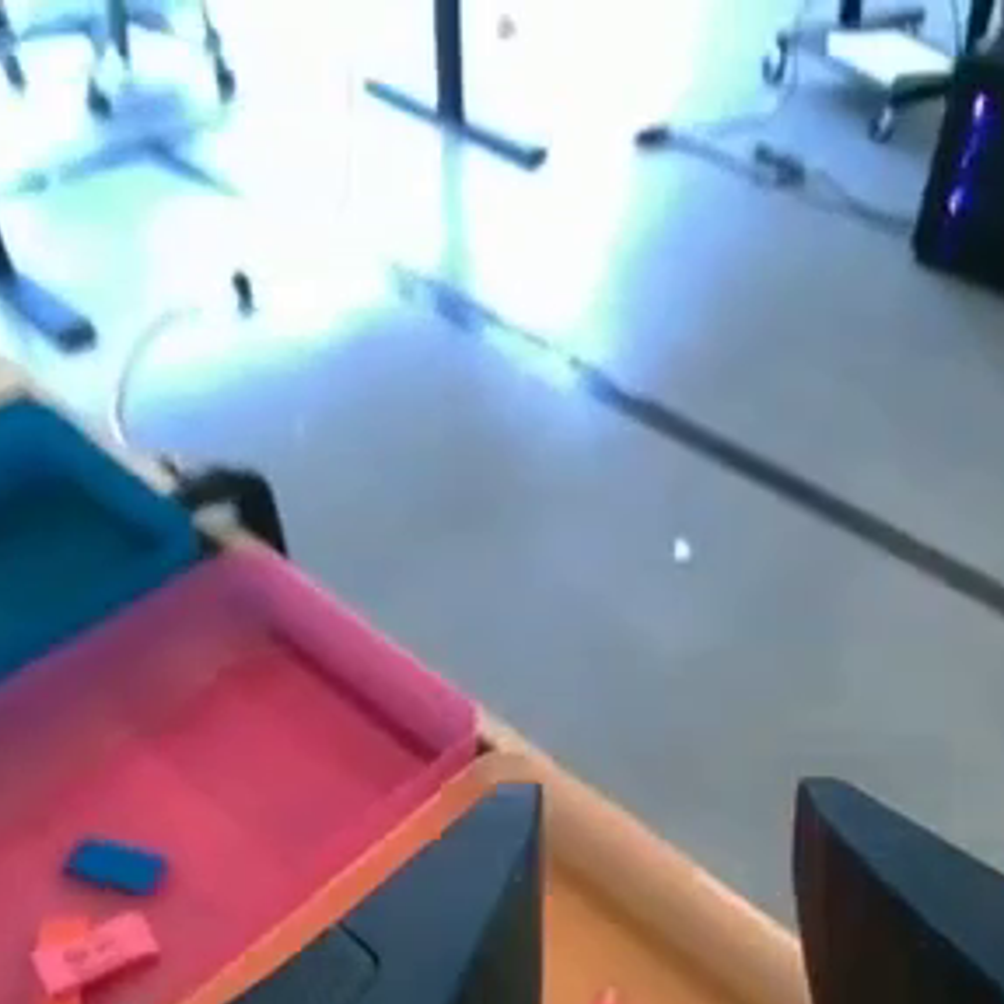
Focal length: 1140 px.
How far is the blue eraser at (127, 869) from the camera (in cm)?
57.0
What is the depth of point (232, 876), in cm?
55.2
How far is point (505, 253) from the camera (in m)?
2.916
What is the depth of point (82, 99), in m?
3.532
